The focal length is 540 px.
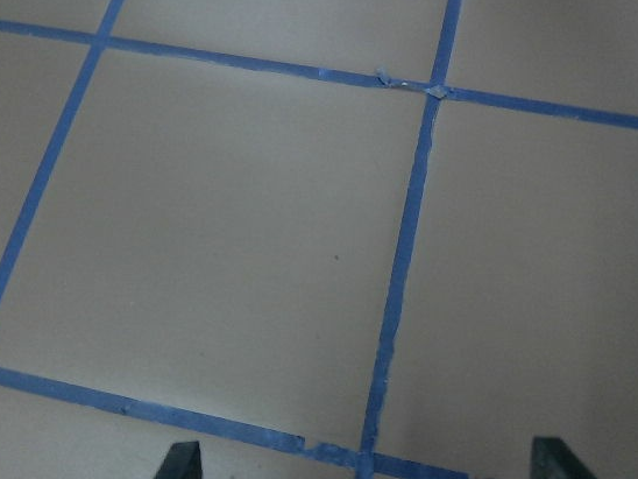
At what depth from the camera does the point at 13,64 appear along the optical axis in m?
0.40

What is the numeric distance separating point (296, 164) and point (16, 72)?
221mm

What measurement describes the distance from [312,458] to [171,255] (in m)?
0.15

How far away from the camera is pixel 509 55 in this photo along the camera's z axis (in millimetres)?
374

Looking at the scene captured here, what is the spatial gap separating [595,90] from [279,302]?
0.25m

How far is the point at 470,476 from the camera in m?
0.29

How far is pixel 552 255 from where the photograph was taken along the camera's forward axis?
324 millimetres

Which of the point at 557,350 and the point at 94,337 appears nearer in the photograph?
the point at 557,350

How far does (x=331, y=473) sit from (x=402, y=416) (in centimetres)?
5.0

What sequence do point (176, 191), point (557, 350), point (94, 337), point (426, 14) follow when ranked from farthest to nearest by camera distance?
point (426, 14) → point (176, 191) → point (94, 337) → point (557, 350)

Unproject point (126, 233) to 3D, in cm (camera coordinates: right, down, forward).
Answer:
(-12.4, -0.4, 34.8)

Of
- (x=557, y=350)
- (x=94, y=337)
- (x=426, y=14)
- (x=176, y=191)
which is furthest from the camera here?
(x=426, y=14)

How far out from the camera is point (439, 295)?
12.62 inches

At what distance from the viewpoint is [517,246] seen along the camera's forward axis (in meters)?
0.33

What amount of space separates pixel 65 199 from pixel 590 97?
353 mm

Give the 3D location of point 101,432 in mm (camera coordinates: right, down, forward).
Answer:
(-125, 111, 307)

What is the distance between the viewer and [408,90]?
370 mm

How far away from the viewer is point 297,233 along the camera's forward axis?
1.115ft

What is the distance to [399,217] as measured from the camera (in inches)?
13.35

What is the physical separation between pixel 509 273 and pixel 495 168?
0.229ft

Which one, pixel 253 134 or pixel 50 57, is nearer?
pixel 253 134

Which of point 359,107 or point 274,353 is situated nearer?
point 274,353

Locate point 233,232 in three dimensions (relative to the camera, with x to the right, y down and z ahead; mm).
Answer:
(-54, -4, 343)
